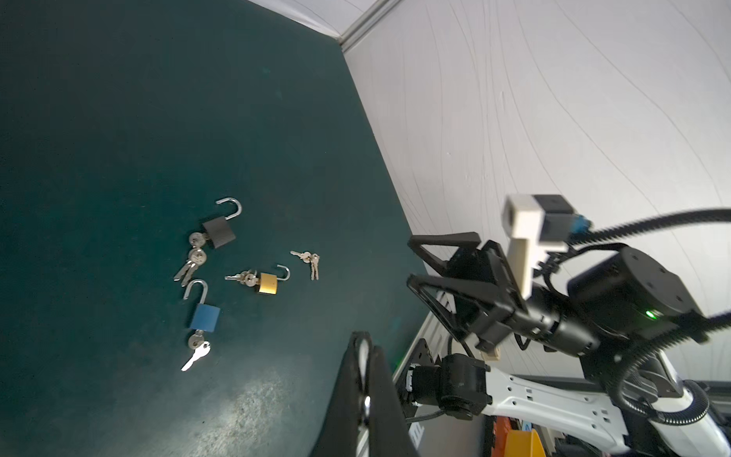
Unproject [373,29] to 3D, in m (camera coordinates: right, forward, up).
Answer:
(0.022, 0.696, 0.506)

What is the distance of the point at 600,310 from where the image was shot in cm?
24.7

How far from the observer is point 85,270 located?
22.5 cm

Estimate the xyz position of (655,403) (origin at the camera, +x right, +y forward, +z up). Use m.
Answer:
(0.311, 0.300, -0.175)

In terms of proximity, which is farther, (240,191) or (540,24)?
(540,24)

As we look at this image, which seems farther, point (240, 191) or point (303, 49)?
point (303, 49)

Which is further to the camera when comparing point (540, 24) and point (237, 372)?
point (540, 24)

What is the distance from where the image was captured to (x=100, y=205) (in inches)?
9.55

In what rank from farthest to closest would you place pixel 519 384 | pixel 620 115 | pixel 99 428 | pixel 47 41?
1. pixel 620 115
2. pixel 519 384
3. pixel 47 41
4. pixel 99 428

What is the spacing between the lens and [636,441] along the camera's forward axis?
35.9cm

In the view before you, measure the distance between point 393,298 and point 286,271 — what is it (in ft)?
0.920

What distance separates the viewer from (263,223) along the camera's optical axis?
37.8 centimetres

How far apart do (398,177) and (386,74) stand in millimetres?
265

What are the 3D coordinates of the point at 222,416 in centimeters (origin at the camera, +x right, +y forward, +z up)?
(-15.2, 28.4, -18.6)

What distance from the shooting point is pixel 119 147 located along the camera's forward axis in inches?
10.38

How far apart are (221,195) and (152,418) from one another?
8.83 inches

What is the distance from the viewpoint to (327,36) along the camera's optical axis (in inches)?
25.75

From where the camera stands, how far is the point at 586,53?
0.511 m

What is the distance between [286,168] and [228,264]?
17.9 centimetres

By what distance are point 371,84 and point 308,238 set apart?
51.6 centimetres

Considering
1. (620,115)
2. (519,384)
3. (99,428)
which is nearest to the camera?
(99,428)

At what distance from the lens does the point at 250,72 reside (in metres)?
0.425

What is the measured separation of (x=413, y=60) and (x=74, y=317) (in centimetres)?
75.2
